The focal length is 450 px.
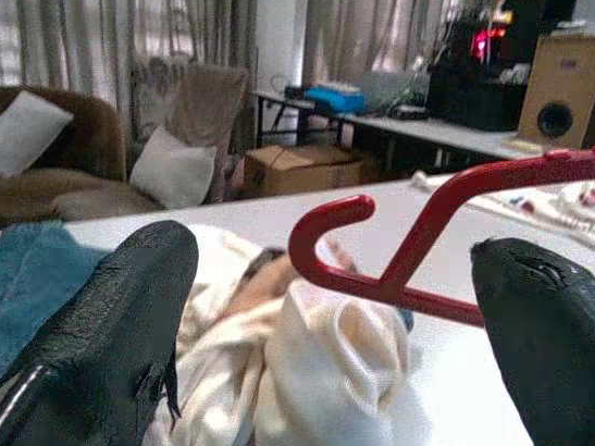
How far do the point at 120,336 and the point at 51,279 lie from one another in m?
0.383

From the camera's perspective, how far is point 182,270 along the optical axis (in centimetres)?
9.1

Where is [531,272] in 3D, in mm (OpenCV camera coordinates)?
(43, 9, 82)

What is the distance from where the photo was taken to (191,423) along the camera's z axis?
0.217 m

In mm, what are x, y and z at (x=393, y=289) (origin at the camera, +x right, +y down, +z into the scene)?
(31, 22, 145)

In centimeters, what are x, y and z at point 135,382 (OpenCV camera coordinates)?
(-2.6, 2.5, 7.0)

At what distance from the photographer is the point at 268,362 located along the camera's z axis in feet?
0.705

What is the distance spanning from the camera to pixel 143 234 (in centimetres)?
9.0

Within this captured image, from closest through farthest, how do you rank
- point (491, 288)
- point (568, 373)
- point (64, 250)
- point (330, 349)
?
point (568, 373)
point (491, 288)
point (330, 349)
point (64, 250)

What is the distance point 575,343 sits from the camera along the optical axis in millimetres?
69

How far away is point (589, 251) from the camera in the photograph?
0.637 metres

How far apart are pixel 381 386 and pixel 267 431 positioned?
56mm

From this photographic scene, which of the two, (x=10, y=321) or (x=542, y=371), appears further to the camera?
(x=10, y=321)

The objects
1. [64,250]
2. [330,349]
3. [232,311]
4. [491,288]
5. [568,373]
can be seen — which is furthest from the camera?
[64,250]

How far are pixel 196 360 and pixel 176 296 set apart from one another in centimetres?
17.1

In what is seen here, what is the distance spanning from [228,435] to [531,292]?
17.4cm

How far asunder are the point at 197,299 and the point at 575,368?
290 millimetres

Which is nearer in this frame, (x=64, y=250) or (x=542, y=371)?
(x=542, y=371)

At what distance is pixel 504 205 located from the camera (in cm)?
77.0

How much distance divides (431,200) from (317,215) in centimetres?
3.6

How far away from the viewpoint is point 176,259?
3.44 inches

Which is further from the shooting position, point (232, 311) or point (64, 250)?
point (64, 250)

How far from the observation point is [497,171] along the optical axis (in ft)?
0.418
